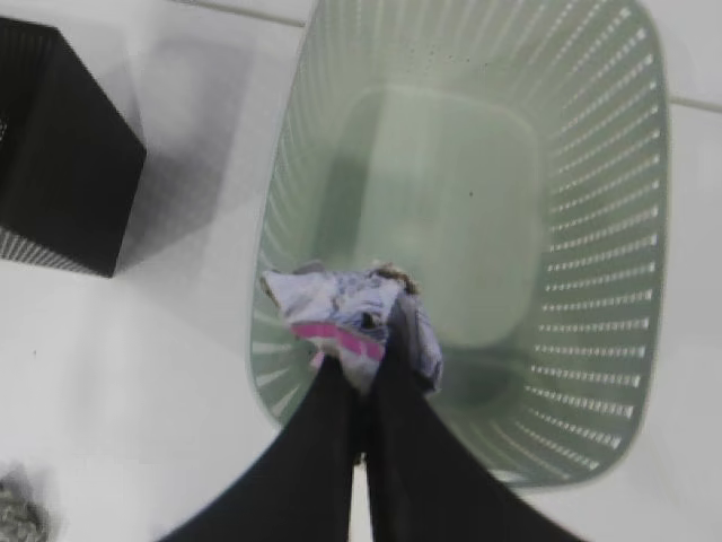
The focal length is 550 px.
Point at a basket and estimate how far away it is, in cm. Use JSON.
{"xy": [631, 283], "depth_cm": 23.1}
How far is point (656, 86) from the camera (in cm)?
23.6
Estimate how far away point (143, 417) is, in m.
0.271
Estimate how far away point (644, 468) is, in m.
0.285
